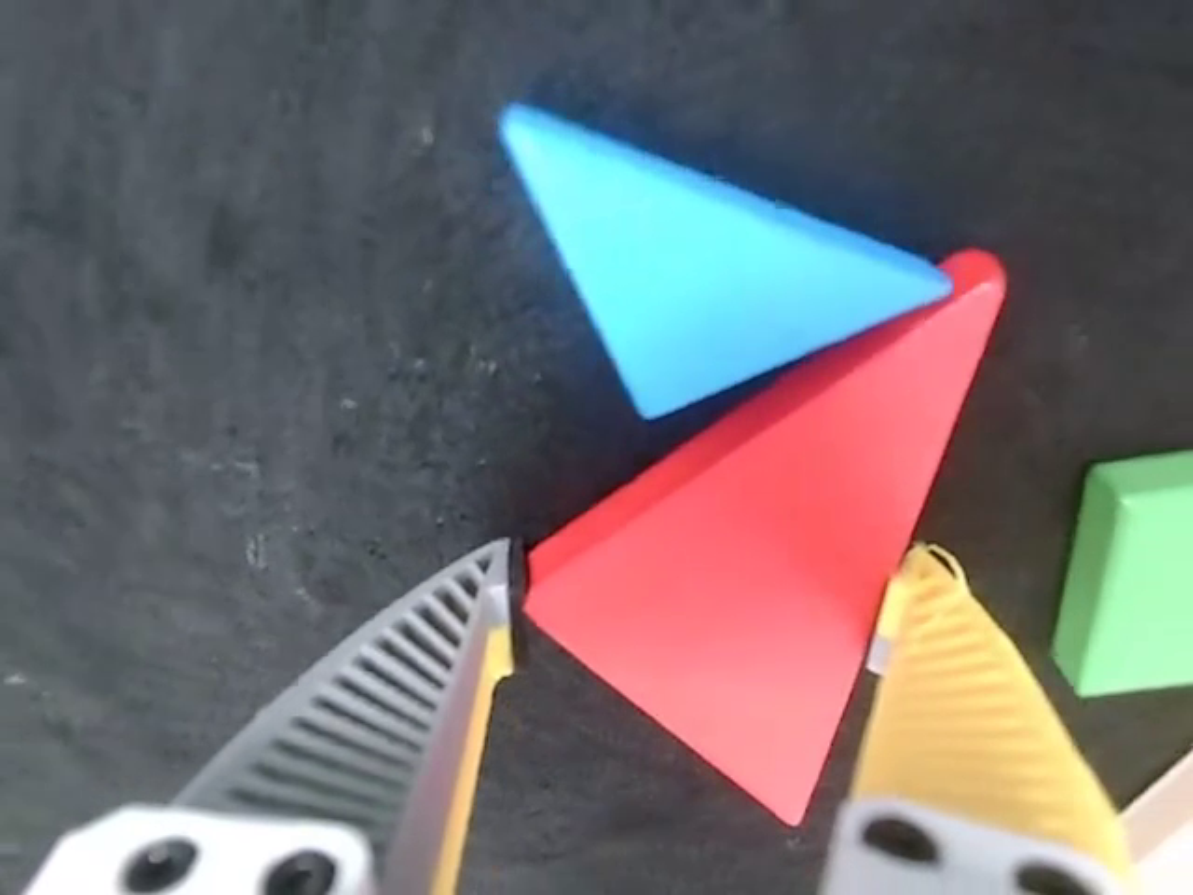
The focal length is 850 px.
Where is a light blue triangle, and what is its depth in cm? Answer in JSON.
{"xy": [707, 280], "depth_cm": 8.2}
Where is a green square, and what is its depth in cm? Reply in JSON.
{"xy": [1130, 578], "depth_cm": 10.2}
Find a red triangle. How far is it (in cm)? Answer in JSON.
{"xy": [748, 558], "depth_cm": 10.2}
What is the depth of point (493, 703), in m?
0.124
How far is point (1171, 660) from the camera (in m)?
0.110
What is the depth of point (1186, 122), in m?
0.081
